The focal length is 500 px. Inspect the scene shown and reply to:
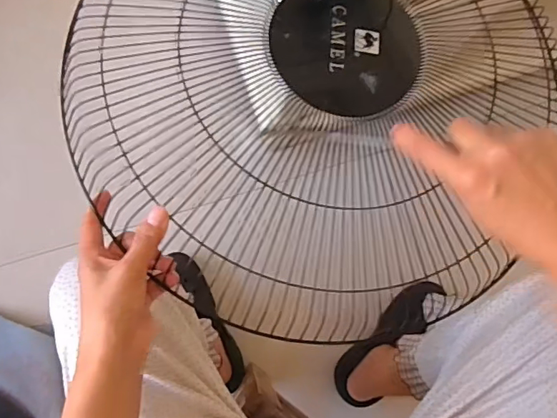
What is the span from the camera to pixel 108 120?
1.333 feet

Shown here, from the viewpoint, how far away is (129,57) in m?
0.416

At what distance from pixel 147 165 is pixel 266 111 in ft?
0.347

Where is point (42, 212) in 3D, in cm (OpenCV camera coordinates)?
(-46.8, 0.7, 96.2)

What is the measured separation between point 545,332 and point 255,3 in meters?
0.435

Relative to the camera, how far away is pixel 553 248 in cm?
32.2

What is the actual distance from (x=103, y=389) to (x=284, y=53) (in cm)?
29.4

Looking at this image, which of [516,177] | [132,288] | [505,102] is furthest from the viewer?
[505,102]

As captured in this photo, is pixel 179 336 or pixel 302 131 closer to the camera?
pixel 302 131

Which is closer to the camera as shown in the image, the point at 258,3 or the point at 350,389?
the point at 258,3

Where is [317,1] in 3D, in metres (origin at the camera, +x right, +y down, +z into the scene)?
(0.032, -0.176, 0.431)

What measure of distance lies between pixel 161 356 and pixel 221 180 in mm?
196

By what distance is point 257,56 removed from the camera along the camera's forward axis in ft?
1.362

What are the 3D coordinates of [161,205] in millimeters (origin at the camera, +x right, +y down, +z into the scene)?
(-93, -3, 391)

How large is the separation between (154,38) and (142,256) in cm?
18.6

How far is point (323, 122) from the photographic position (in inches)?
16.01

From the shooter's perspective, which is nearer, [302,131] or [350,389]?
[302,131]

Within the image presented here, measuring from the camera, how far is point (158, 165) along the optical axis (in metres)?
0.400

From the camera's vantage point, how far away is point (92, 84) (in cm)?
41.4

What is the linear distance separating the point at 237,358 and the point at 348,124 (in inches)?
23.32

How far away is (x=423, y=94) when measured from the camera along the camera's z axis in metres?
0.429

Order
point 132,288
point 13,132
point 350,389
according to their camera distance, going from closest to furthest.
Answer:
point 132,288 → point 350,389 → point 13,132

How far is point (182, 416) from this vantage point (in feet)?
1.543
